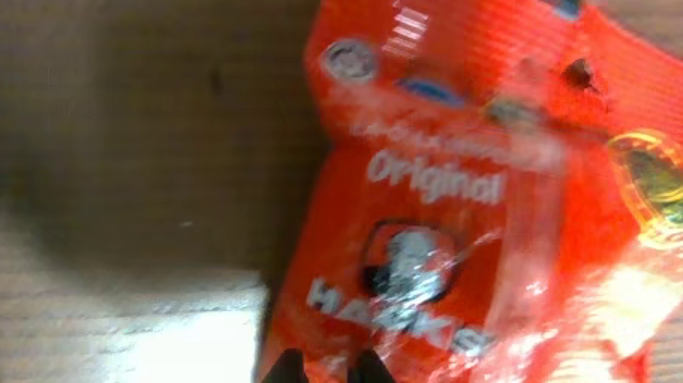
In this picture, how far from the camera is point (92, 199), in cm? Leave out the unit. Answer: 10.0
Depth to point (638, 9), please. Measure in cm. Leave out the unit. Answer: 11.8
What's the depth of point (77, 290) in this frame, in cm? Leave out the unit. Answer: 10.4
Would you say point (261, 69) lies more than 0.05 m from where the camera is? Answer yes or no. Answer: Yes
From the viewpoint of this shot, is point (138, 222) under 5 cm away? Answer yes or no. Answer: No
